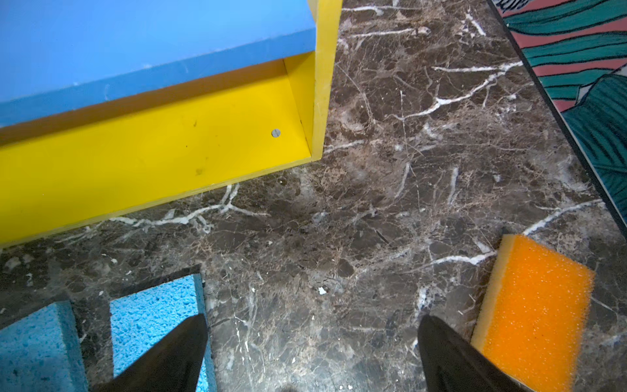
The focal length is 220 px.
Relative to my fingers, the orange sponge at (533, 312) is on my right.
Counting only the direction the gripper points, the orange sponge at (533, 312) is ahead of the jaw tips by 0.068 m.
